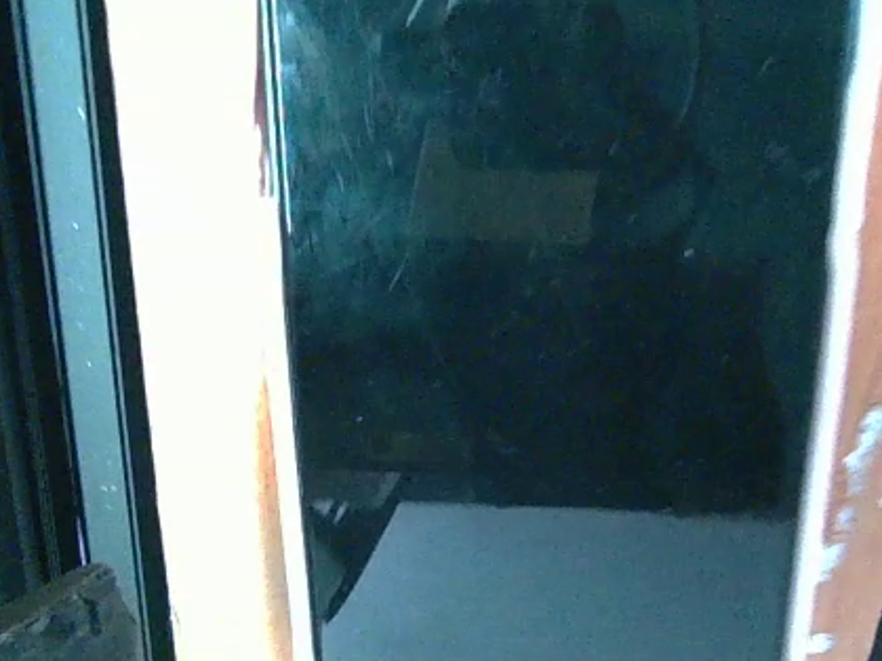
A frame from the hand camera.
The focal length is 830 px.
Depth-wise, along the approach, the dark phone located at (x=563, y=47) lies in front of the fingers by 3 centimetres.
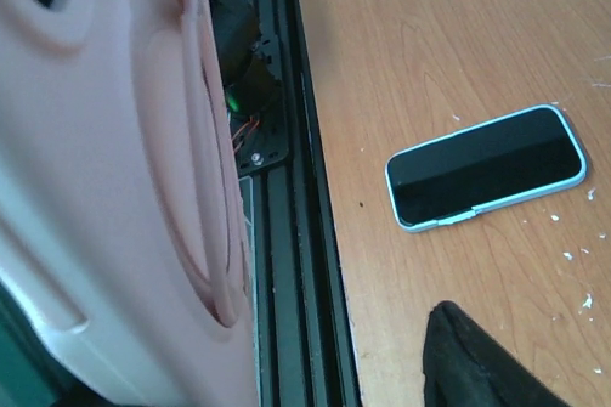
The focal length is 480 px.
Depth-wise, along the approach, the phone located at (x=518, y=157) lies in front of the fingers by 27 centimetres.
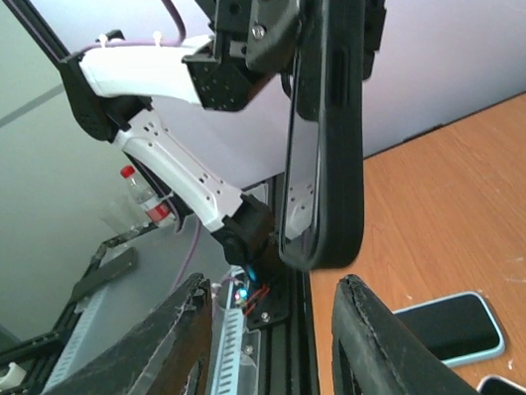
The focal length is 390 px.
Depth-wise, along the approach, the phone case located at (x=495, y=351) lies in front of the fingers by 19 centimetres.
